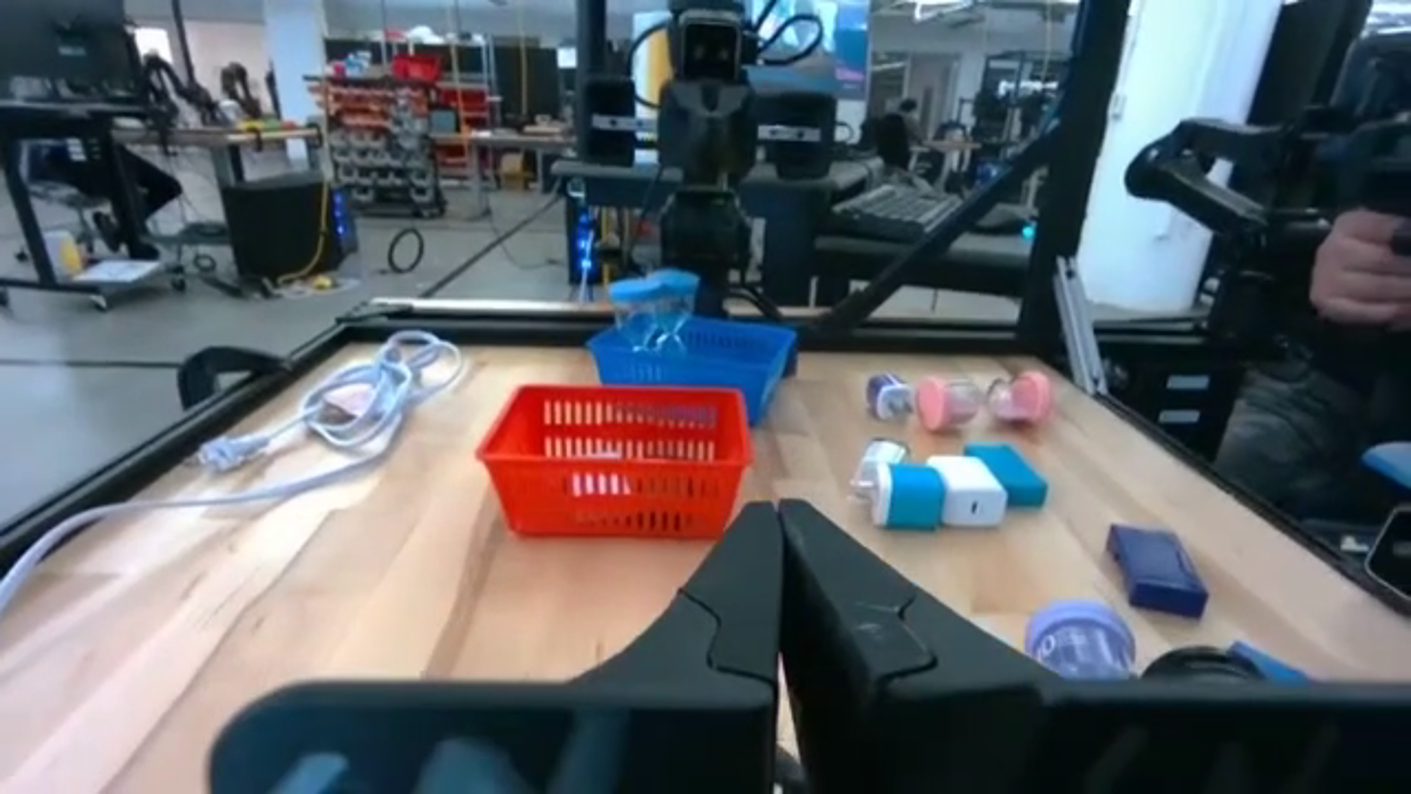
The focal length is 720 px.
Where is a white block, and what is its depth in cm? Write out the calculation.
Pixel: (977, 497)
Edges: (966, 457), (966, 526)
Size in the image = 526 - 457 = 69 px
Real size ≈ 4.5 cm
Depth = focal length * real size / size in the image = 720 * 4.5 / 69 = 47.0 cm
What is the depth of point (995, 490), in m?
0.431
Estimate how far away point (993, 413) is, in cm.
60.4
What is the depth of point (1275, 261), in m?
0.734
